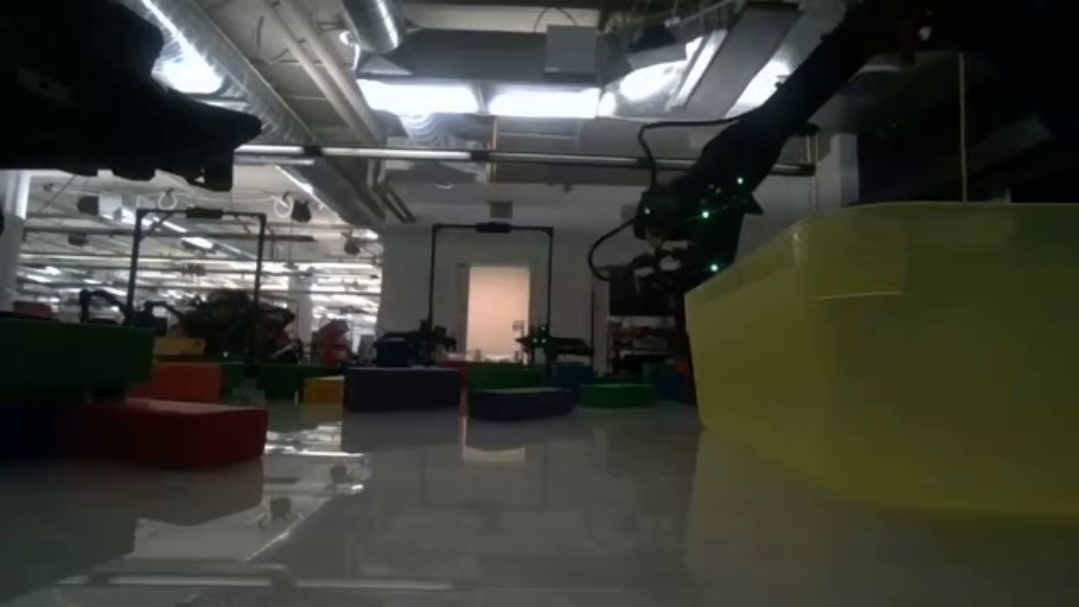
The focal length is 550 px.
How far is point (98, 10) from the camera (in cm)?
34.6
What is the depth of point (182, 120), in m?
0.36
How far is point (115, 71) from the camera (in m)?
0.34
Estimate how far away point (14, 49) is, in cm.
28.1
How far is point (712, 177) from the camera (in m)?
0.64
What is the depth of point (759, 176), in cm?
63.9
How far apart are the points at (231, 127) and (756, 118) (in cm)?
51.7
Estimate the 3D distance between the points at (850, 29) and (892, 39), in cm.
4.6
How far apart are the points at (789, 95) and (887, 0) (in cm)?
11.1
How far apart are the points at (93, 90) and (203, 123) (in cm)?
6.0
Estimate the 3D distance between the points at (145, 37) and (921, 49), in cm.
67.7
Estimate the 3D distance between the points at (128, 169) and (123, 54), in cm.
7.7
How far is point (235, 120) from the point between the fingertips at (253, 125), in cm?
1.1
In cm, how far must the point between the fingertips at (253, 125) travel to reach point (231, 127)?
1.3
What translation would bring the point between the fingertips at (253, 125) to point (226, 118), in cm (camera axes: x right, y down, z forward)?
-1.4, -0.2, -0.7
